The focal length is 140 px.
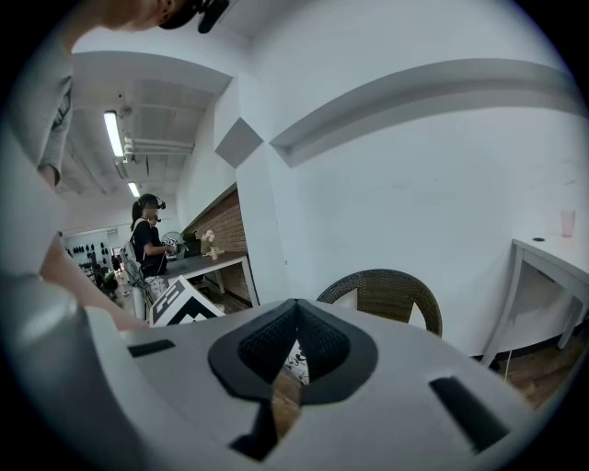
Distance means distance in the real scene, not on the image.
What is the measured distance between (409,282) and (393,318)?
0.599 ft

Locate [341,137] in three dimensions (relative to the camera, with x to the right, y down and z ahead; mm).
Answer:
(237, -499, 631)

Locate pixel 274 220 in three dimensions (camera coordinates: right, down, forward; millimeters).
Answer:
(-124, -66, 770)

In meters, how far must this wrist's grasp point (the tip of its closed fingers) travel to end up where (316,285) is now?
0.843

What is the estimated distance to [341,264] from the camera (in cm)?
74.7

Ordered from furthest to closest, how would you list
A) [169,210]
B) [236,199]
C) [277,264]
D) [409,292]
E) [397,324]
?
[169,210] → [236,199] → [277,264] → [409,292] → [397,324]

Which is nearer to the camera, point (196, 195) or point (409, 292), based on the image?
point (409, 292)

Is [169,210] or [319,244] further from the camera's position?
[169,210]

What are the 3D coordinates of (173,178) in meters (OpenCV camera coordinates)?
(-3.766, -1.653, 3.258)

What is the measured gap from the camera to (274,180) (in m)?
0.771

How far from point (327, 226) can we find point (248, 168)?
2.150ft

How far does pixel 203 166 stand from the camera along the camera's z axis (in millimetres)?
1673

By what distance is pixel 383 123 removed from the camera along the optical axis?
490mm

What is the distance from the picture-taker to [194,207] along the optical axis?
2184mm

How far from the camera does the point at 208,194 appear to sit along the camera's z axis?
1614 millimetres

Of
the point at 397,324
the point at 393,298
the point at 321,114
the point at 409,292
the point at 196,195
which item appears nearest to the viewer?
the point at 397,324

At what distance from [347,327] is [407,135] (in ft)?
2.494

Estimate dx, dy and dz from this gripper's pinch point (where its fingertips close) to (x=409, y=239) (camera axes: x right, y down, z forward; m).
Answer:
(0.507, -0.019, 0.408)

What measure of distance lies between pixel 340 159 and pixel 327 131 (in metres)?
0.197

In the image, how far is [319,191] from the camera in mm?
770

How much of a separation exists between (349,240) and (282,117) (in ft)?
2.568

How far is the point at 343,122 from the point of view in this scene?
0.605 m

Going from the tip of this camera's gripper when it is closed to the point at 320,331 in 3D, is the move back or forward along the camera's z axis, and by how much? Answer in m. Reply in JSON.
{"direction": "back", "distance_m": 0.030}

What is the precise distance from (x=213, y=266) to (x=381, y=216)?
1.303 metres

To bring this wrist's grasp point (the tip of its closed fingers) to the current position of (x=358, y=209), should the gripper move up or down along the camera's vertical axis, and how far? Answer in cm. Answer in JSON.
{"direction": "up", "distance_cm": 16.6}

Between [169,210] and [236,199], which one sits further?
[169,210]

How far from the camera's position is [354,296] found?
0.662m
